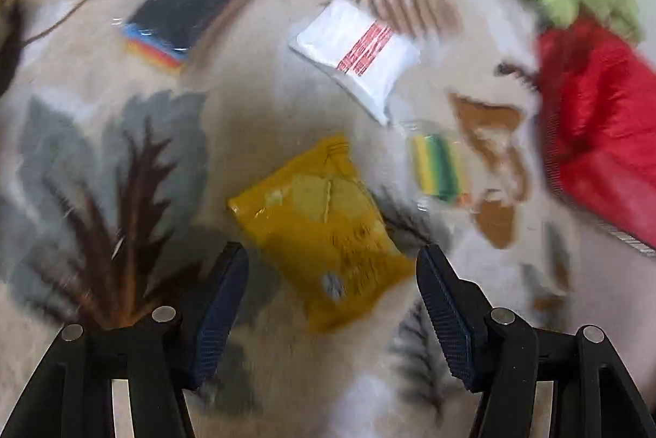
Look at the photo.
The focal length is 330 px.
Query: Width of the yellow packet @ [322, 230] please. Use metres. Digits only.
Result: 0.051
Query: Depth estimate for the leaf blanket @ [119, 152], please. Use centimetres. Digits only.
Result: 12.0
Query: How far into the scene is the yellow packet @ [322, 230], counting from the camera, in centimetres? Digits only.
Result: 13.6
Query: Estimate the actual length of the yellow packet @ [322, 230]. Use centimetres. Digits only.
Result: 7.6
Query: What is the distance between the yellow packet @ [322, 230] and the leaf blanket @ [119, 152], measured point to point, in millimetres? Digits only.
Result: 93
